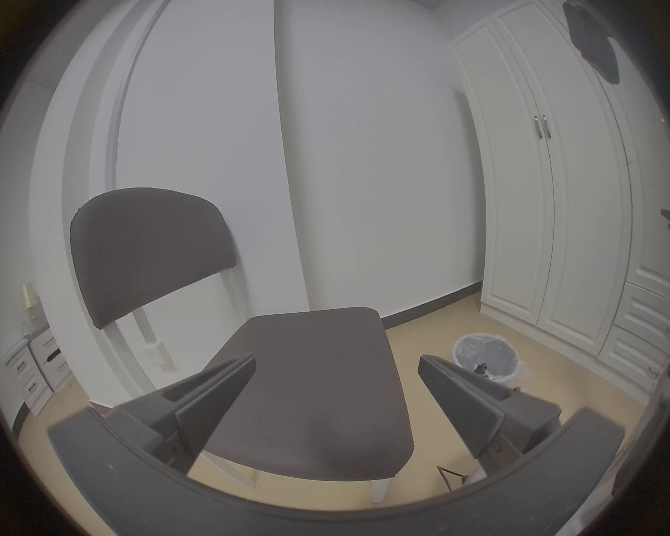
What's the z-distance of point (297, 318) from the camera? 47.0 centimeters
Say how far point (297, 318) is from point (411, 202). 84.9 centimeters
Which is the more distant of point (420, 257) and point (341, 153)? point (420, 257)
Which is nearer to us in this shot, point (411, 202) or point (255, 411)? point (255, 411)
i need the depth for point (386, 158) 81.8 centimeters
How far off is point (440, 198) from whoever took this picture? 95.5 centimeters
